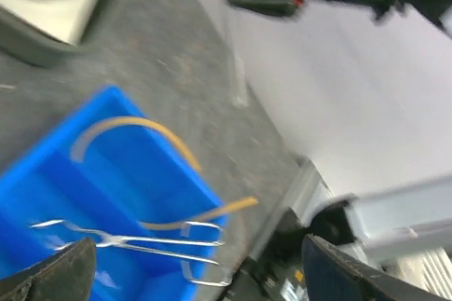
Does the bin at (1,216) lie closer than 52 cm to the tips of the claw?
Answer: Yep.
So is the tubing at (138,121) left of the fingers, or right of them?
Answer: Horizontally, the tubing at (138,121) is offset from the gripper to the left.
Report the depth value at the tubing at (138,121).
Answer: The estimated depth of the tubing at (138,121) from the camera is 38.2 cm.
